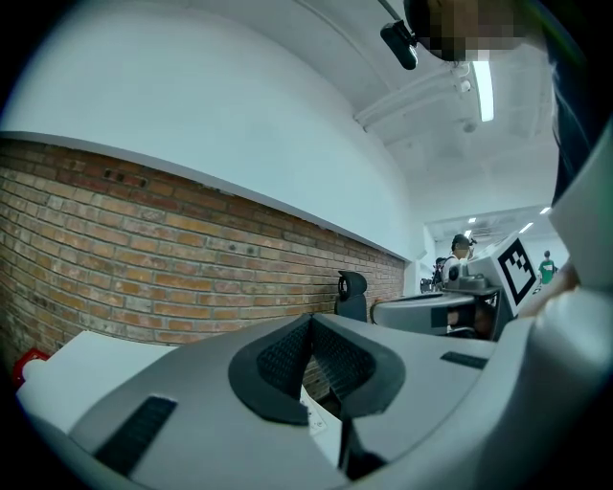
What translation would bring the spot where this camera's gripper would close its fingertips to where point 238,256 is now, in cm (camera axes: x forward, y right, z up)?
(49.7, -32.0, -0.1)

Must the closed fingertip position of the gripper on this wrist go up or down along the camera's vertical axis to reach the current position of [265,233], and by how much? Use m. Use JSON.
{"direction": "up", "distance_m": 0.107}

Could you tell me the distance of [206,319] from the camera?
48.5cm

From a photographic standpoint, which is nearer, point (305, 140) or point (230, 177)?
point (230, 177)

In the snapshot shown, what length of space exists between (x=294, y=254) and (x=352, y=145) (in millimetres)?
1101

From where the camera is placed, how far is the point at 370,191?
121.8 cm

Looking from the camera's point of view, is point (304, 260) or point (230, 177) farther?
point (304, 260)

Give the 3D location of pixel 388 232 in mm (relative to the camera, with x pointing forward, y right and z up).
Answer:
(1425, 857, 125)

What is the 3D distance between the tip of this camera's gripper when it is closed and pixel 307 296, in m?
0.775

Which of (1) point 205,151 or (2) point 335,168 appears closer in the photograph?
(1) point 205,151

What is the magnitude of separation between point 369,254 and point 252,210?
3.811 ft

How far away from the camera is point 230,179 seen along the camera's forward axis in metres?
0.476

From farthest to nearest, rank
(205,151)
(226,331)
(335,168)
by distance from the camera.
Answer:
(335,168)
(226,331)
(205,151)

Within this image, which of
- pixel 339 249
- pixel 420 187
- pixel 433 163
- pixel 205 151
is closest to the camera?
pixel 205 151

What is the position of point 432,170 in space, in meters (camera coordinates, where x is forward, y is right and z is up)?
(2.093, 2.390, 1.408)

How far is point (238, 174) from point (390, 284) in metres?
2.008

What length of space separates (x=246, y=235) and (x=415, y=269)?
2.607m

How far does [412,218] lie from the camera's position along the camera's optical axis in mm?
2268

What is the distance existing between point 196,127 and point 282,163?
398mm

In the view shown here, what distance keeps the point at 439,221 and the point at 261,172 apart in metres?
2.879

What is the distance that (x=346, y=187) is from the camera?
962 millimetres

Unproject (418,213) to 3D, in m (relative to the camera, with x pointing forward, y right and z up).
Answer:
(2.217, 1.985, 0.541)

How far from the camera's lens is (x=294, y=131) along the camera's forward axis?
697 mm

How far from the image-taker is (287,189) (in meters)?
0.643

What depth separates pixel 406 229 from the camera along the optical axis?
6.499 feet

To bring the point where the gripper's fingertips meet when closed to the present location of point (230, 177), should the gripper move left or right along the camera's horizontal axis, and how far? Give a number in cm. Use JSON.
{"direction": "left", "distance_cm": 29.9}

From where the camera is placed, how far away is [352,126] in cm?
119.7
